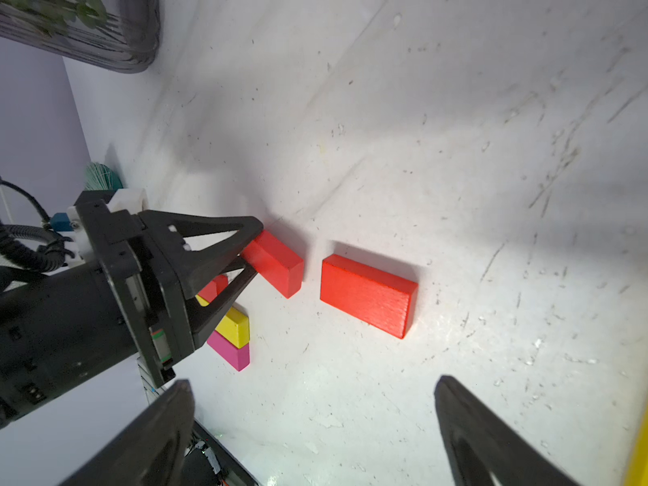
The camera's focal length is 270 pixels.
From where this photo was taken, how far away is the orange-red block at 367,288? (in mm) Just the number. -> 162
Is the separation between the spot at 188,452 and the camera under 280 mm? True or false? -> False.
Depth of the spot at 517,85 from the viewer? (in mm) Just the number. -> 112
The spot at 188,467 further away than the spot at 225,73? True or false? -> True.
How far is the spot at 289,262 from where the picture was taken? (in mm) Just the number. -> 196
Determine whether the spot at 347,173 or the spot at 265,214 is closer to the camera. -> spot at 347,173
